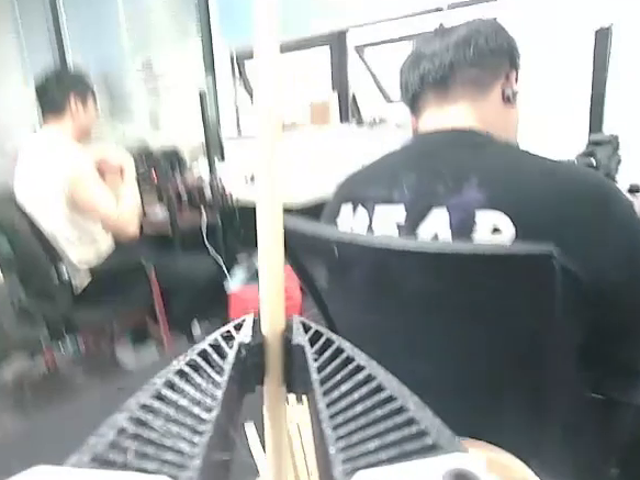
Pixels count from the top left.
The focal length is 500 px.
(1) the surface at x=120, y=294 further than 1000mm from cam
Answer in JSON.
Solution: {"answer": true}
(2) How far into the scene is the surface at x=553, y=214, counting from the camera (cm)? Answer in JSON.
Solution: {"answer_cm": 57}
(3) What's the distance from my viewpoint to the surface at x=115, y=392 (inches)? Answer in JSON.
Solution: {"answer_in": 25}
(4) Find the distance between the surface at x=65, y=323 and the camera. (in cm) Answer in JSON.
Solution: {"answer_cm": 181}
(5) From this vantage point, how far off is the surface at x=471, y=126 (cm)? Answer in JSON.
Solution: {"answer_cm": 69}
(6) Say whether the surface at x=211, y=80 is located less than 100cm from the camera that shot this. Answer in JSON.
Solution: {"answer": false}
